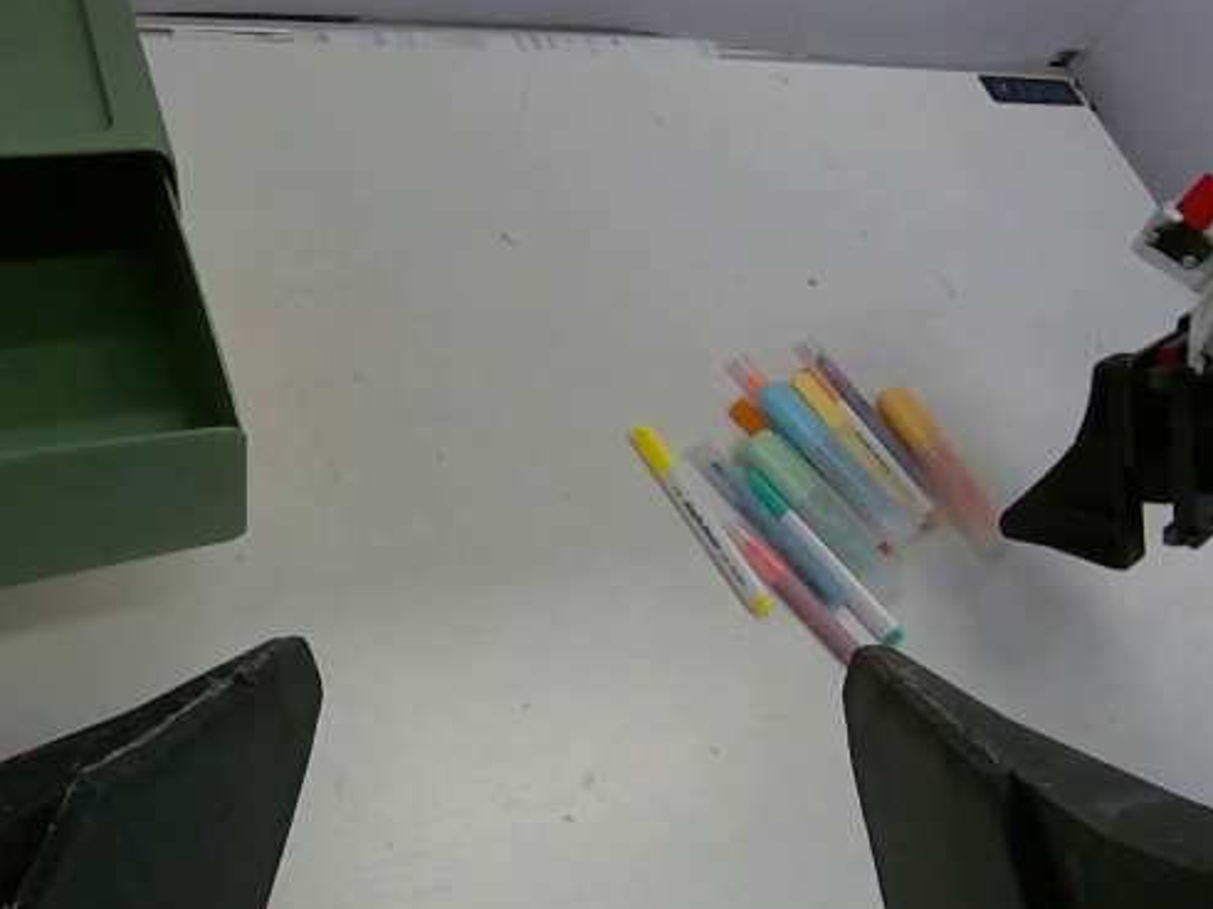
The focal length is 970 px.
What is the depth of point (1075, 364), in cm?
68.7
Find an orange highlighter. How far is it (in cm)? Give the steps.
Location: (962, 497)
Endpoints: (887, 391), (1002, 552)
Apparent size = sqrt((1002 - 887)^2 + (552 - 391)^2) = 198 px
Actual size ≈ 12.0 cm
Distance from the camera = focal length * actual size / apparent size = 970 * 12.0 / 198 = 58.8 cm
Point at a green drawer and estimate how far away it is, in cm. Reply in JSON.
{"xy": [40, 423], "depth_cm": 29.3}
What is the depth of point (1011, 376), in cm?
66.1
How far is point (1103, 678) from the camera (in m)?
0.56
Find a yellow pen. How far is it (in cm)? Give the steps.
Location: (660, 460)
Endpoints: (638, 430), (764, 610)
Apparent size = sqrt((764 - 638)^2 + (610 - 430)^2) = 220 px
Actual size ≈ 12.1 cm
Distance from the camera = focal length * actual size / apparent size = 970 * 12.1 / 220 = 53.4 cm
